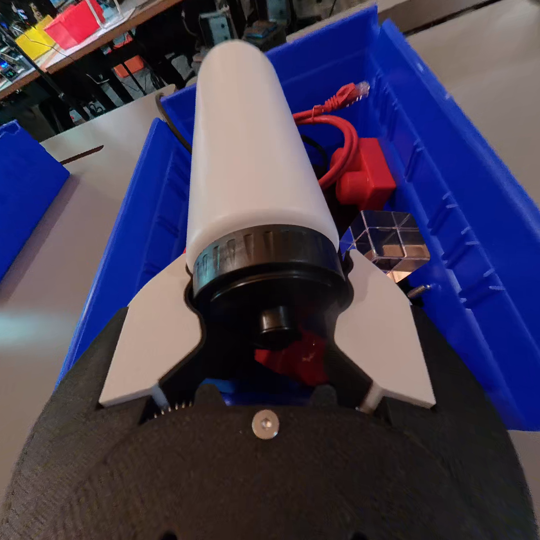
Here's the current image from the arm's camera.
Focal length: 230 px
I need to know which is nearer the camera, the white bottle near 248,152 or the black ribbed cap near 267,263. The black ribbed cap.
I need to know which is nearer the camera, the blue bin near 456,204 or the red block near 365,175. The blue bin.
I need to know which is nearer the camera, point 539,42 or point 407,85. Point 407,85.
